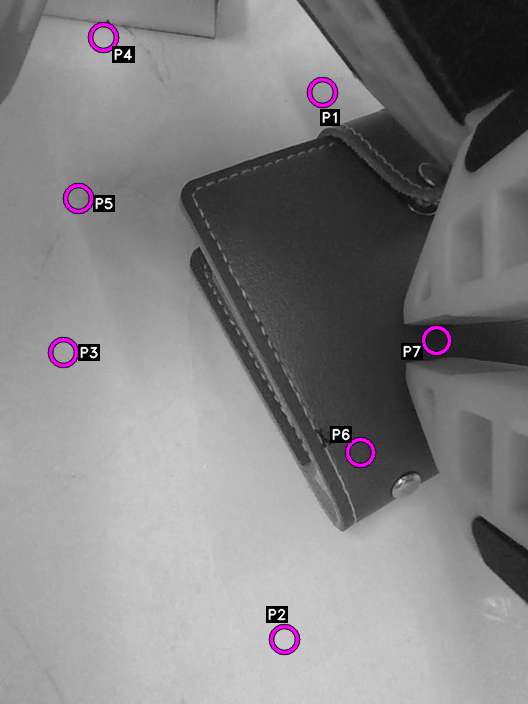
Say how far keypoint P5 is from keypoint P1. 7.9 cm
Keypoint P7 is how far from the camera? 9.3 cm
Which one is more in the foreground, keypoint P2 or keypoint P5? Keypoint P2
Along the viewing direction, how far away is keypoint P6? 8.5 cm
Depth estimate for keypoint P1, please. 13.0 cm
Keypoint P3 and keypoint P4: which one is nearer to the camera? Keypoint P3
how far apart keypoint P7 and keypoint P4 13.3 cm
